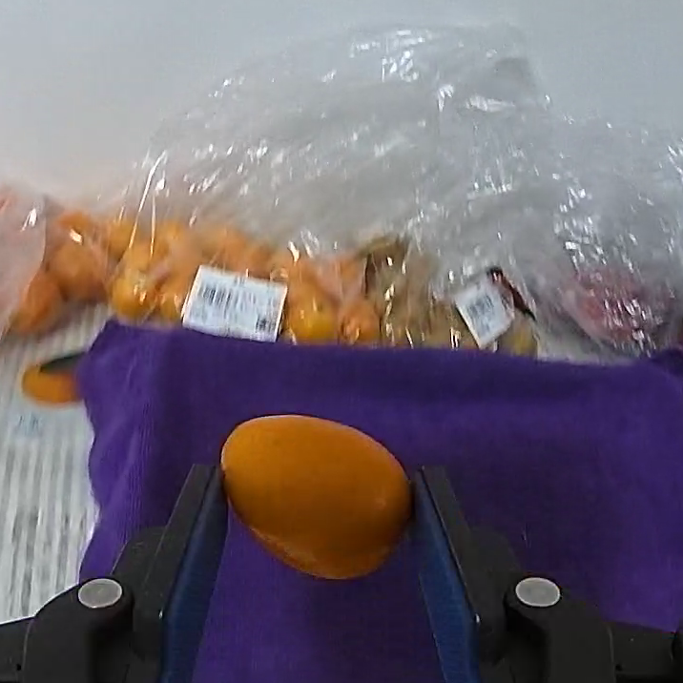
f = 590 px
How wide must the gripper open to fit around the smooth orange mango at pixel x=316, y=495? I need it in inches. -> About 1.6in.
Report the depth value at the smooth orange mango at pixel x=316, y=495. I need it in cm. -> Somewhere near 10.8cm.
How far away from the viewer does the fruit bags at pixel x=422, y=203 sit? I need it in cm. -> It's roughly 38.5cm from the lens.
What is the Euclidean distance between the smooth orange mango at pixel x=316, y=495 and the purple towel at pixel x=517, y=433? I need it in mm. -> approx 252mm
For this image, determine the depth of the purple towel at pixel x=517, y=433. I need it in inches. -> 13.0in or so.
